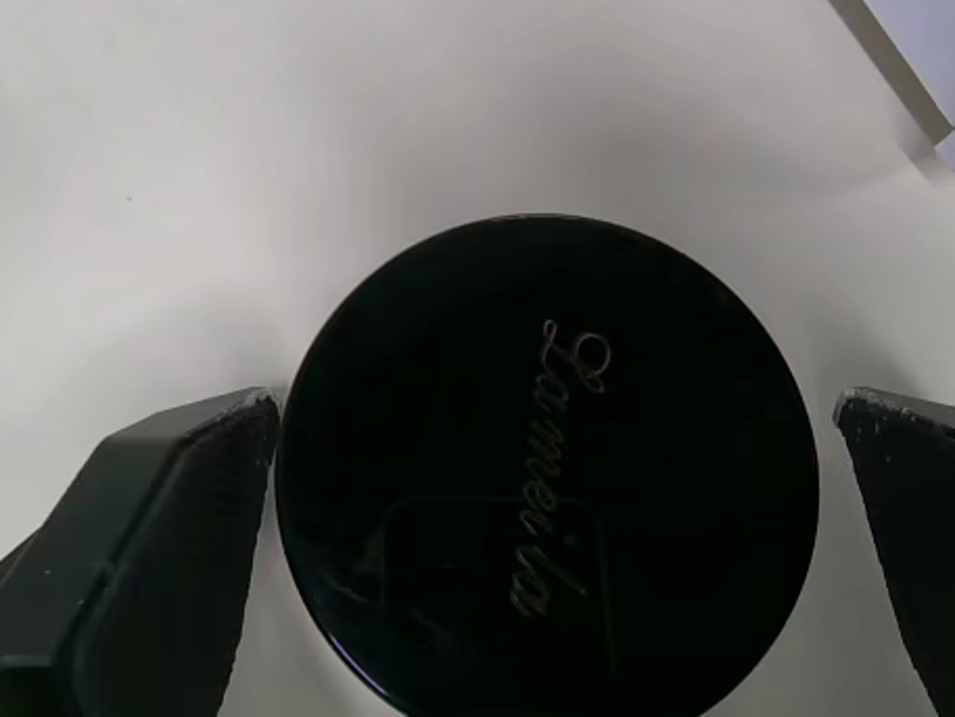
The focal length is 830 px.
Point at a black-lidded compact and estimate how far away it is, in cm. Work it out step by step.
Location: (548, 477)
Endpoints: (278, 486), (816, 486)
Span in the image = 816 - 278 = 538 px
Actual span ~ 5.2 cm
Distance from the camera = focal length * actual span / span in the image = 830 * 5.2 / 538 = 8.0 cm
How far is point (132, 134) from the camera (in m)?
0.120
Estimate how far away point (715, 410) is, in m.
0.083
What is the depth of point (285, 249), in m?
0.114
